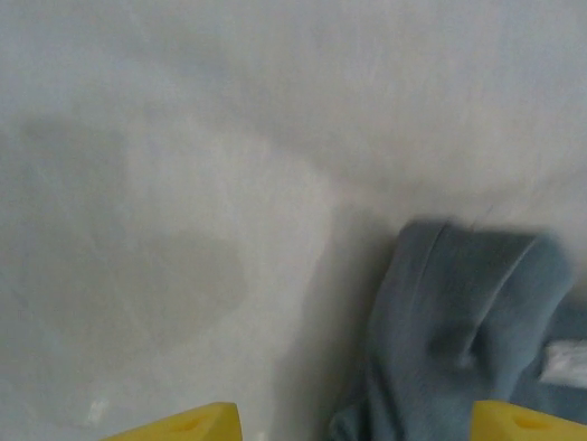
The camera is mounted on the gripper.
The white care label doesn't move. Which way, right or left, does the grey fabric at <471, 302> need to travel in the image to reach it?
Right
Does a 3 cm forward stroke of the gripper carry the fingertips past the white care label?
No
On screen, is the white care label positioned down or up compared with the grey fabric at <471, 302>?
Down
Moving 9 cm along the pointing direction, do the gripper's fingertips undershoot the grey fabric at <471, 302>?
No
